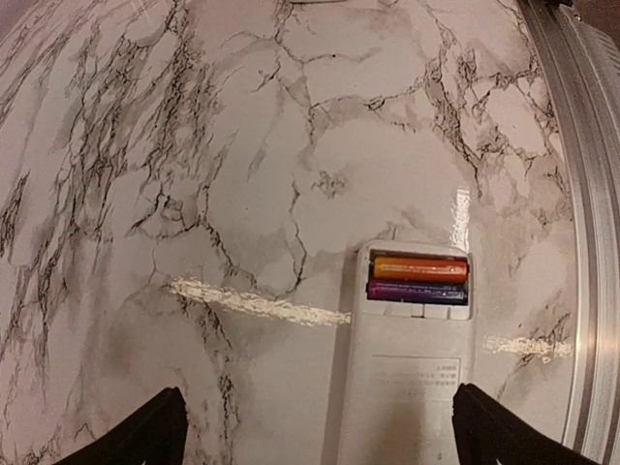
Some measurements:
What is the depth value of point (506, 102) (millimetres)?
Approximately 179 millimetres.
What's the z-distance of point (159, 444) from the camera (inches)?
Around 3.1 inches.
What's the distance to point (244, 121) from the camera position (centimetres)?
I'd say 18.1 centimetres.
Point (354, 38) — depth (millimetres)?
201 millimetres or so.
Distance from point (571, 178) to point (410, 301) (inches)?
~5.5 inches
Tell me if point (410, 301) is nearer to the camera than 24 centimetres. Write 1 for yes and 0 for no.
1
